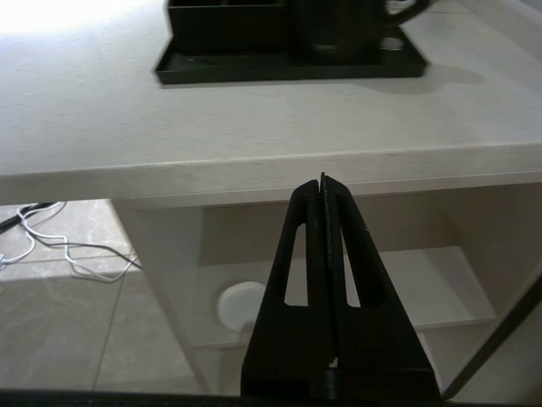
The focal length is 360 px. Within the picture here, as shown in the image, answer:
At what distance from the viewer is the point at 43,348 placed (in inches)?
45.88

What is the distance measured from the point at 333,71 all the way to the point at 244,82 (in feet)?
0.362

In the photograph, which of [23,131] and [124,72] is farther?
[124,72]

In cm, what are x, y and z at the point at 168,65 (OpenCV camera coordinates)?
(-13.1, -17.7, 48.0)

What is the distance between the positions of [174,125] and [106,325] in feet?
3.426

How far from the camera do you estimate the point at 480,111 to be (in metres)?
0.401

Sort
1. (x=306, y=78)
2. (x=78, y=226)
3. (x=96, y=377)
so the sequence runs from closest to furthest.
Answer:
1. (x=306, y=78)
2. (x=96, y=377)
3. (x=78, y=226)

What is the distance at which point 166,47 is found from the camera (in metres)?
0.505

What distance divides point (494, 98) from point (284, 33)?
11.36 inches

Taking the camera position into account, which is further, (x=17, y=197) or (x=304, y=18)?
(x=304, y=18)

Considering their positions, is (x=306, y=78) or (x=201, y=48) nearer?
(x=306, y=78)

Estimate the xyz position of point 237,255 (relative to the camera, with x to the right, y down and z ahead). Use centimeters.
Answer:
(-6.6, 10.8, 76.8)

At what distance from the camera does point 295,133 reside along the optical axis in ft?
1.226

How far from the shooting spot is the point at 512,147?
36.1 centimetres

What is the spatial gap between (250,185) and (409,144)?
162mm

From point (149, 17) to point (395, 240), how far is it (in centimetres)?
62.8

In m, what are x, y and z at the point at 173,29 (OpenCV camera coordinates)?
(-0.133, -0.239, 0.513)

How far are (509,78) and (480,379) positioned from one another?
2.212 ft

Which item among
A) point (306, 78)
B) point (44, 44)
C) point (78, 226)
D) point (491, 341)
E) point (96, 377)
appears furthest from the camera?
point (78, 226)

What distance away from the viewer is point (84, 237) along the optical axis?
1.455 m

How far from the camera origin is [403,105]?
1.342ft

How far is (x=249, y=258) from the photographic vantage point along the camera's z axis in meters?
0.762

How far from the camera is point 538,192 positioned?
53.0cm
